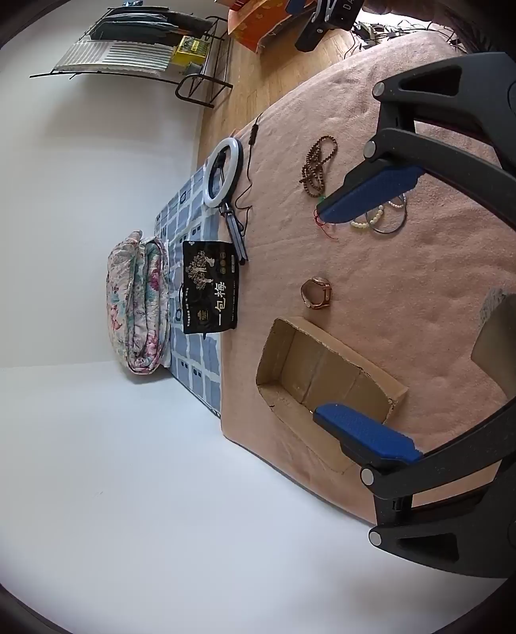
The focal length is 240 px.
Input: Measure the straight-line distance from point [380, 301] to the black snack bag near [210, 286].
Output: around 41.3cm
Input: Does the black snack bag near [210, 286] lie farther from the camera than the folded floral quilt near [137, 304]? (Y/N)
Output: N
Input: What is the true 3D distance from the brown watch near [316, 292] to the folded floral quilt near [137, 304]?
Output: around 100.0cm
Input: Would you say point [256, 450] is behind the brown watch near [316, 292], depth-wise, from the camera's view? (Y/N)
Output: Y
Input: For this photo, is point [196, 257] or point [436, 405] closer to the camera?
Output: point [436, 405]
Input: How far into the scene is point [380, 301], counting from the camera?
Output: around 32.9cm
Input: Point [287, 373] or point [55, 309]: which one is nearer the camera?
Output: point [287, 373]
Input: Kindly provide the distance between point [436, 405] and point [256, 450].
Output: around 48.7cm
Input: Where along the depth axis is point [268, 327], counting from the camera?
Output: around 55.4cm
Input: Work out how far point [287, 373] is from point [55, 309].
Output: around 157.4cm
